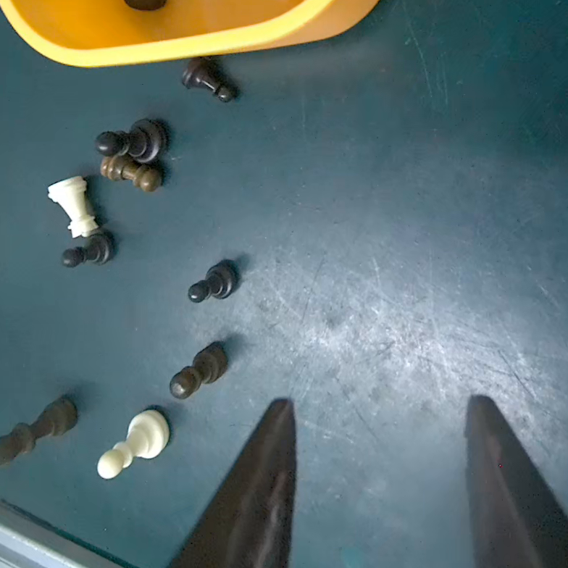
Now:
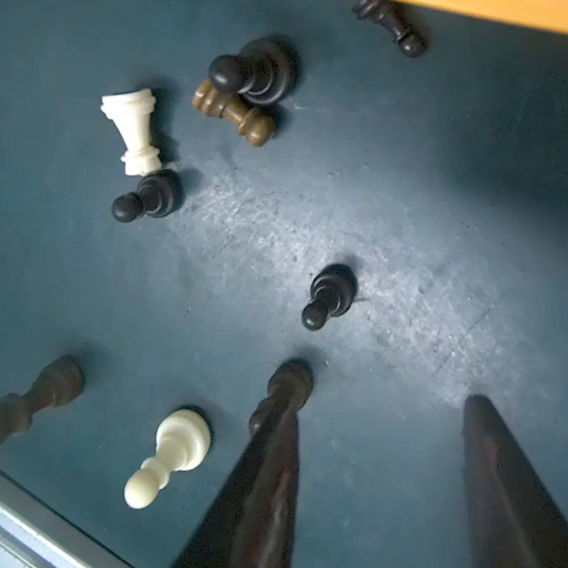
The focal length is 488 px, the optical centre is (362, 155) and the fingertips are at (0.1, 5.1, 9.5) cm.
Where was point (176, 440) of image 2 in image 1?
[140, 430]
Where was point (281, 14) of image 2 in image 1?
[149, 102]
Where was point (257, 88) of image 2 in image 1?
[136, 150]
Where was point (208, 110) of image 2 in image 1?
[112, 176]
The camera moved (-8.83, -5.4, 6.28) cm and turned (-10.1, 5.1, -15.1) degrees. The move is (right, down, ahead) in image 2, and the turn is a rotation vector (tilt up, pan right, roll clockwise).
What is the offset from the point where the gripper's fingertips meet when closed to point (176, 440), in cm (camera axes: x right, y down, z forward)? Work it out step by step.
In image 1: (140, 430)
Lens distortion: small
With the camera's turn undone = (140, 430) rotated by (10.1, -5.1, 15.1) degrees = (50, 268)
Shift in y = 268 - 440 = -172 px
Pixels from centre = 268 - 155 = 113 px
Depth = (focal length * move down - pixels from centre * move ahead) / shift = (488 * (-5.4) - 113 * 6.28) / (-172) = (-2635.2 - 709.64) / (-172) = -3344.84 / (-172) = 19.4 cm
Right of the camera ≈ -7.5 cm
Down from the camera ≈ 10.5 cm
Offset = (right, down, depth) - fingertips = (-7.5, 10.5, 19.4) - (0.1, 5.1, 9.5) = (-7.6, 5.4, 9.9) cm
Would closing now pinch that exact spot? no
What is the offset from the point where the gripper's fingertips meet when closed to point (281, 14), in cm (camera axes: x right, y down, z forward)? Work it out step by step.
In image 1: (149, 102)
Lens distortion: small
With the camera's turn undone = (149, 102) rotated by (10.1, -5.1, 15.1) degrees = (119, -57)
Shift in x = 119 - 281 = -162 px
Pixels from centre = 119 - 362 = -243 px
Depth = (focal length * move right - pixels from centre * move ahead) / shift = (488 * (-8.83) - (-243) * 6.28) / (-162) = (-4309.04 - (-1526.04)) / (-162) = -2783 / (-162) = 17.2 cm
Right of the camera ≈ -2.9 cm
Down from the camera ≈ -4.6 cm
Offset = (right, down, depth) - fingertips = (-2.9, -4.6, 17.2) - (0.1, 5.1, 9.5) = (-3.0, -9.7, 7.7) cm
Would closing now pinch that exact spot? no
